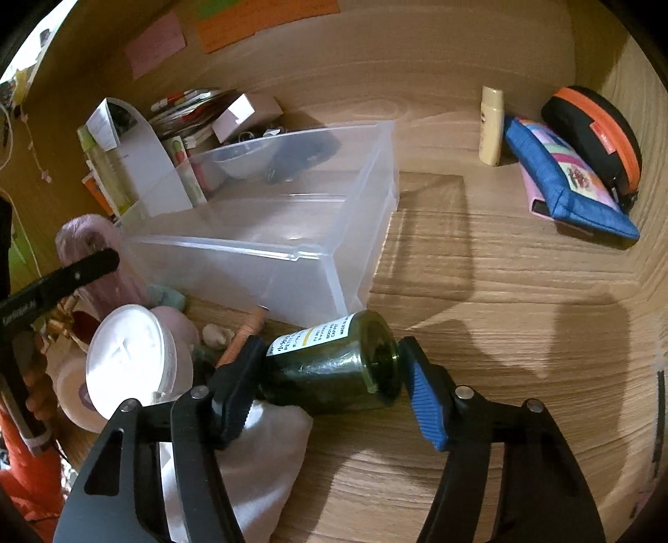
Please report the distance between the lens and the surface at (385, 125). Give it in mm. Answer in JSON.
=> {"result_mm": 183}
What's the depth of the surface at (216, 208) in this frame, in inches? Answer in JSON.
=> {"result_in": 12.1}
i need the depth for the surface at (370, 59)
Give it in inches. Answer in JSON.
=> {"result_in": 9.2}
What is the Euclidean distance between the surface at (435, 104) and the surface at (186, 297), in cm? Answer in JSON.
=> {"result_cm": 36.3}
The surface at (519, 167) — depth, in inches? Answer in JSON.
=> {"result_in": 9.8}
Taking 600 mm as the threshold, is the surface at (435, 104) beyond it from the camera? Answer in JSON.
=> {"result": false}
